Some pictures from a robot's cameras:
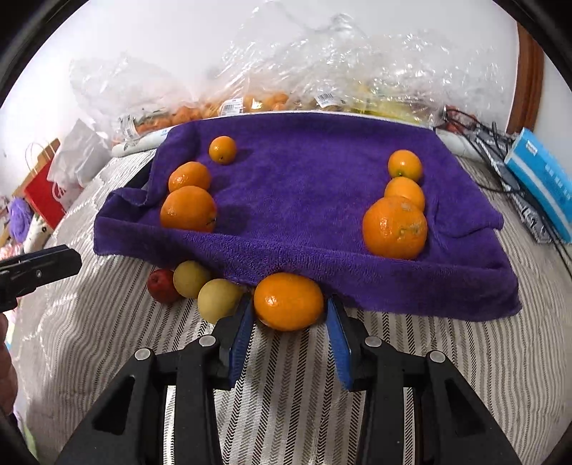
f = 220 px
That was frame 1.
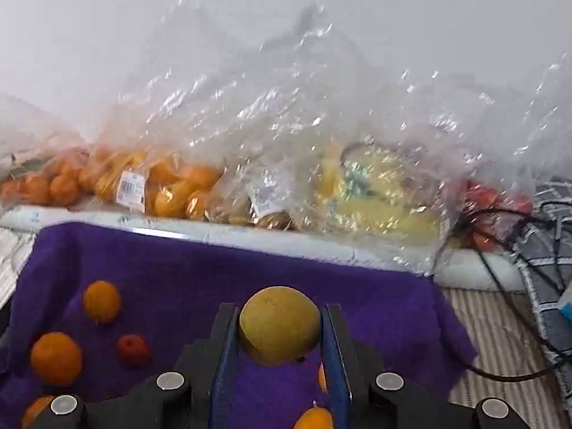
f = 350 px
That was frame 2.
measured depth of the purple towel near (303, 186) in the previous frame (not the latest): 19.1 cm
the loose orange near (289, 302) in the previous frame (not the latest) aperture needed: 3.6 cm
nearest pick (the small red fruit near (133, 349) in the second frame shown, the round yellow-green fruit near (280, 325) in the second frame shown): The round yellow-green fruit
